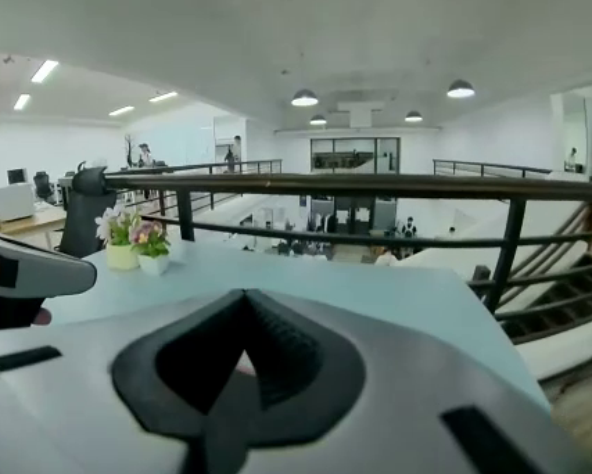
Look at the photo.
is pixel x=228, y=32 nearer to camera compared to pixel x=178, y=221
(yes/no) No.
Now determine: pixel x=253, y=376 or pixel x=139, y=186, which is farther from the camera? Pixel x=139, y=186.
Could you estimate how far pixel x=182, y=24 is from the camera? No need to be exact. 153 centimetres.
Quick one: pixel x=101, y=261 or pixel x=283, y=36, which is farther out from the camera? Pixel x=283, y=36.
